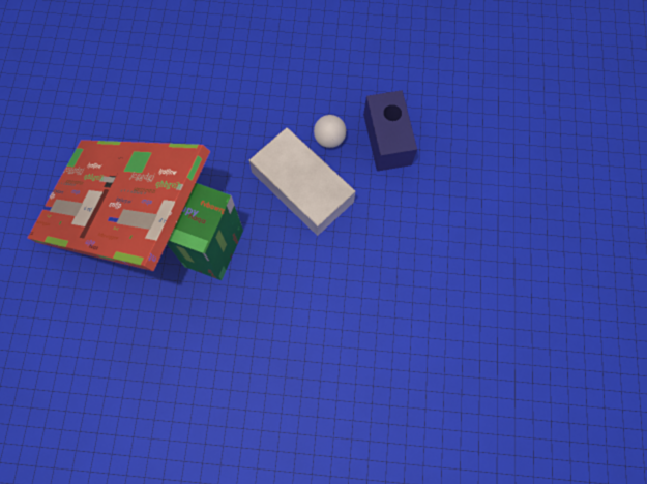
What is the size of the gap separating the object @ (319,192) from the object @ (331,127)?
0.6 inches

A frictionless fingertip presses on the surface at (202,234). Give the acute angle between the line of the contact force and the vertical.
0°

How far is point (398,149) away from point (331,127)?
2.7 inches

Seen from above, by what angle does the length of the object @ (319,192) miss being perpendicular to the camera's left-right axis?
47°

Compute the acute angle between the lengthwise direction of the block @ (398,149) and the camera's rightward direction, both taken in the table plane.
79°

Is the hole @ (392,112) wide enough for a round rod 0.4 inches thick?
Yes

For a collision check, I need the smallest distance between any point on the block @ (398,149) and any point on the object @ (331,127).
0.9 inches

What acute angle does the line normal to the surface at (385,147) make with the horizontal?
89°

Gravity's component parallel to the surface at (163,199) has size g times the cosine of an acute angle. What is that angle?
58°

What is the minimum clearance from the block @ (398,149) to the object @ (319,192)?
1.6 inches

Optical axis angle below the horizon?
72°

